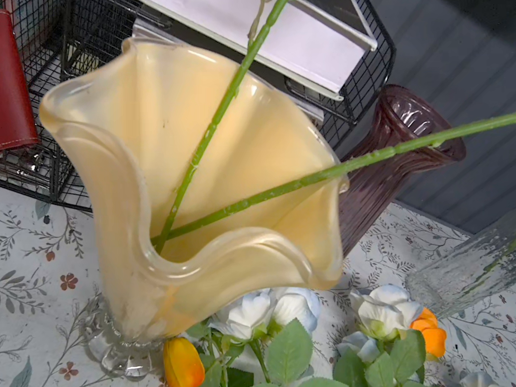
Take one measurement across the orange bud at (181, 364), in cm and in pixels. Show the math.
Real size ≈ 3.1 cm
Opposite edges: (165, 372), (199, 357)
Size in the image = √((199 - 165)² + (372 - 357)²) = 37 px
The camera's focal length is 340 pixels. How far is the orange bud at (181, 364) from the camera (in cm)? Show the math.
Depth = focal length · real size / size in the image = 340 · 3.1 / 37 = 28.5 cm
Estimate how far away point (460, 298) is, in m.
0.47
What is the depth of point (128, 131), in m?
0.17
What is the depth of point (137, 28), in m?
0.25
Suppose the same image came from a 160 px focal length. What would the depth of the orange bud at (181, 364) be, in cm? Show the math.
Depth = focal length · real size / size in the image = 160 · 3.1 / 37 = 13.4 cm
